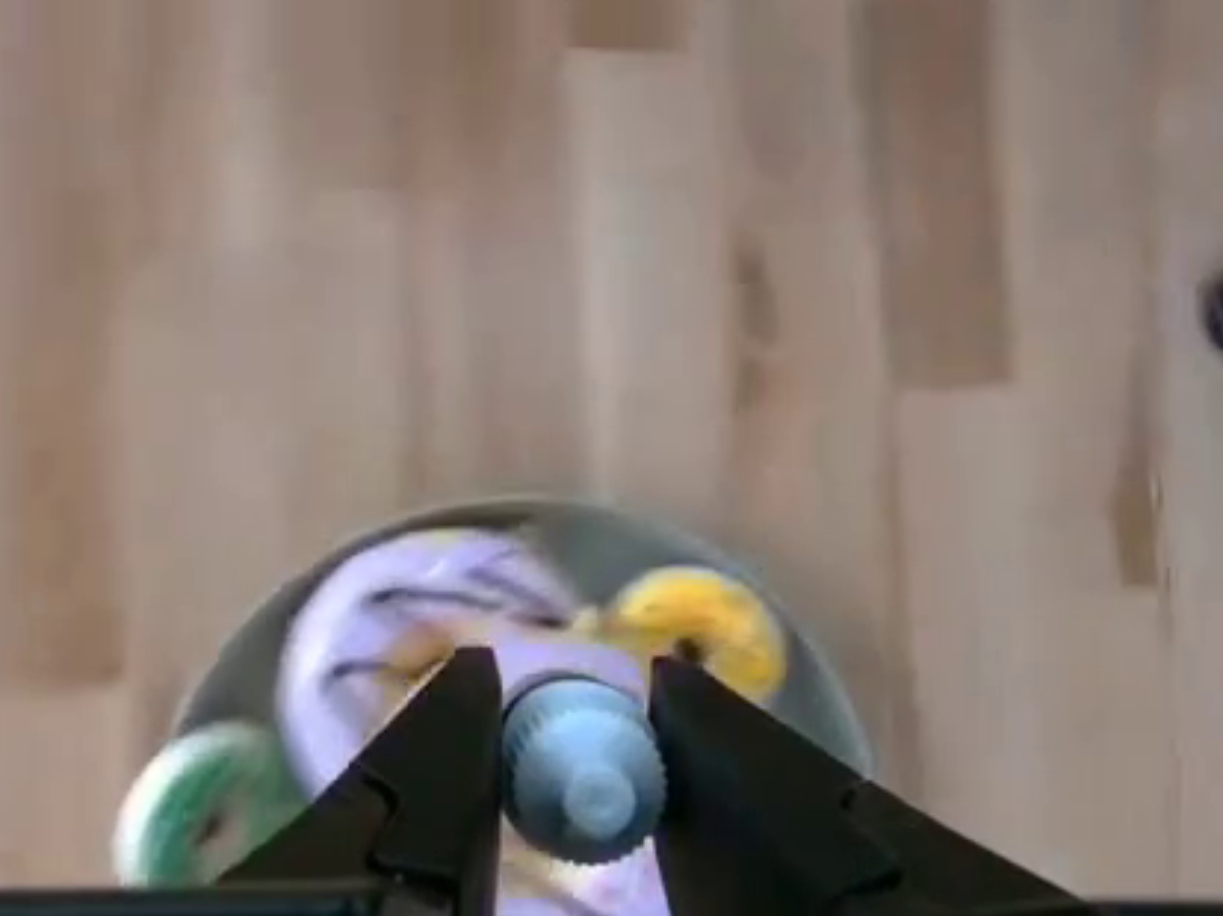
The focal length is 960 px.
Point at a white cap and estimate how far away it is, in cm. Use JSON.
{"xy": [583, 772], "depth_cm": 8.5}
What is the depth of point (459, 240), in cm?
27.1
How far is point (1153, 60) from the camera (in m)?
0.293
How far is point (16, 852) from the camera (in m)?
0.257
